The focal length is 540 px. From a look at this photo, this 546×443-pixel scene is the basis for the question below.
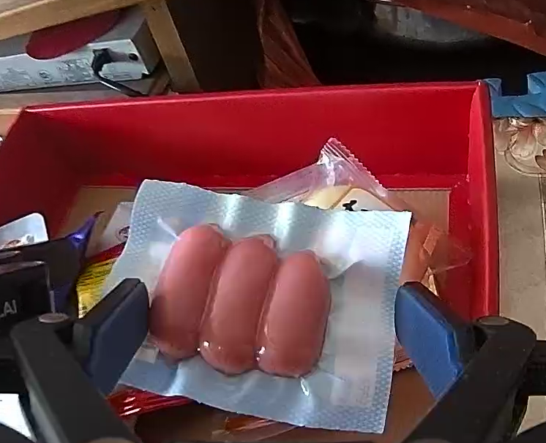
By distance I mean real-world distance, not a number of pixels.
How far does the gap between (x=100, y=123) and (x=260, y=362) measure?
0.226 metres

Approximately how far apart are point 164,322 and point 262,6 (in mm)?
269

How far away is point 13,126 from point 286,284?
254 millimetres

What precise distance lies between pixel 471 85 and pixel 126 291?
18.6 cm

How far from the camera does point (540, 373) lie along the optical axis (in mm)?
84

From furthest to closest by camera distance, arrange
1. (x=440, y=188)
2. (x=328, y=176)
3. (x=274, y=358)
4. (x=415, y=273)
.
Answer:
(x=440, y=188)
(x=328, y=176)
(x=415, y=273)
(x=274, y=358)

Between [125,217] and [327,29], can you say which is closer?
[125,217]

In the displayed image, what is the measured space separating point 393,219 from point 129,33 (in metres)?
0.272

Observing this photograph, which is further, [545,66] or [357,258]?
[545,66]

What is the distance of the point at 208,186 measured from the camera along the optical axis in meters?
0.329

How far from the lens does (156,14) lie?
320 mm

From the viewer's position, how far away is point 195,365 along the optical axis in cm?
13.6

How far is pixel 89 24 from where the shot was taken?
36.4 cm

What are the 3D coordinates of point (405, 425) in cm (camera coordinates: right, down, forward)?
(5.7, 8.9, 22.0)

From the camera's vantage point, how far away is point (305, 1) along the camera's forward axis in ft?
1.154

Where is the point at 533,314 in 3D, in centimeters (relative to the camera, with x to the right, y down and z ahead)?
(12.2, 4.6, 23.5)

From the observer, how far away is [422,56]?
0.391 meters

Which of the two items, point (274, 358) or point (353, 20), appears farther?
point (353, 20)

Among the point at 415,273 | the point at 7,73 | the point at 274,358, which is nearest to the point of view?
the point at 274,358

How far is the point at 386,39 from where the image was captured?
1.291 ft

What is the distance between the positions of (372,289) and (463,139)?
15.3cm

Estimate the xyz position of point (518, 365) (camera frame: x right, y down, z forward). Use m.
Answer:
(0.039, 0.024, 0.078)

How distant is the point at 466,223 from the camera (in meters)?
0.268
